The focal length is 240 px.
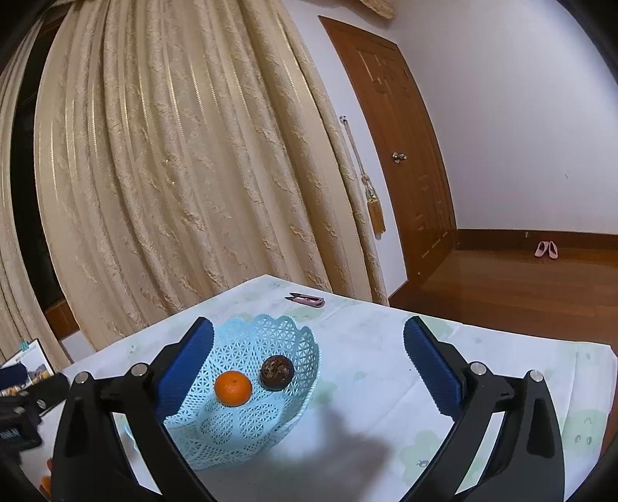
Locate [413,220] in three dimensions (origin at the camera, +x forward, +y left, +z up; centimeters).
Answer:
(153.7, -74.8, 23.2)

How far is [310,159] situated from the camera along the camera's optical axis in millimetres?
863

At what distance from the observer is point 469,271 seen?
1579mm

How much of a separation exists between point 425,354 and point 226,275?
71.2 cm

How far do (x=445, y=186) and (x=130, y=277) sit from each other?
2.35 metres

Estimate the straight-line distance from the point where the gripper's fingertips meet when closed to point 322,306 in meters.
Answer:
0.25

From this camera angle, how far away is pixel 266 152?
2.634 feet

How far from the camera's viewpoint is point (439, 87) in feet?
5.00

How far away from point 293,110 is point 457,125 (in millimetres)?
1698

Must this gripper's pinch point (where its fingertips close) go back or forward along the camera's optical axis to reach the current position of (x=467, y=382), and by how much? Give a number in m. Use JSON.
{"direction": "back", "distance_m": 0.072}

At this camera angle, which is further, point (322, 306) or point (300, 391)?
point (322, 306)

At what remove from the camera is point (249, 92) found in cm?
73.8

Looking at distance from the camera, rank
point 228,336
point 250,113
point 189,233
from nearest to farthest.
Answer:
point 228,336, point 189,233, point 250,113

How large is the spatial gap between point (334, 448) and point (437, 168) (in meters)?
2.19

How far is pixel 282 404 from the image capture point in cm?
19.7

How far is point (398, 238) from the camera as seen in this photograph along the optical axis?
1.43 metres

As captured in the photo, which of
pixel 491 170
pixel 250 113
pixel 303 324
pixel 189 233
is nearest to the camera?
pixel 303 324

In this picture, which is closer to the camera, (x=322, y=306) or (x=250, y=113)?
(x=322, y=306)

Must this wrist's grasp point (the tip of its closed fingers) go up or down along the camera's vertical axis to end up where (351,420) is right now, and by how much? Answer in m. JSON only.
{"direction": "down", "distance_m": 0.103}

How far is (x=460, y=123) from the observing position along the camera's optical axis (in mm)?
1552

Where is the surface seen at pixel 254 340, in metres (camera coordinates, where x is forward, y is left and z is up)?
(0.278, 0.065, -0.108)

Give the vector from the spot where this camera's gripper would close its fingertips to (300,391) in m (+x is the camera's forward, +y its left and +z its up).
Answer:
(0.065, 0.007, -0.091)

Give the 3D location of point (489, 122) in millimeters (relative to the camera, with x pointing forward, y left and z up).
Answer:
(1323, -1546, 1109)

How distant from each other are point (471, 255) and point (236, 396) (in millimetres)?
2255

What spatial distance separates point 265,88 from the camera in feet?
2.58

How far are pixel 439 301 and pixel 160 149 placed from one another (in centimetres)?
171.8
